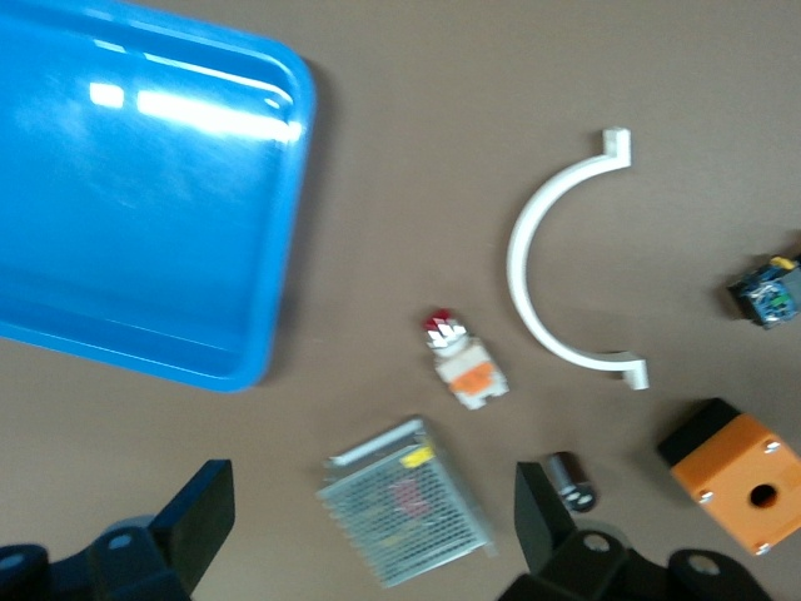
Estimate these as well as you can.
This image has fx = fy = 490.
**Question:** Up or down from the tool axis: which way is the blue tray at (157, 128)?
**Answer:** up

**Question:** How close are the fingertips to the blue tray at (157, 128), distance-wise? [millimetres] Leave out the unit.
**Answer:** 338

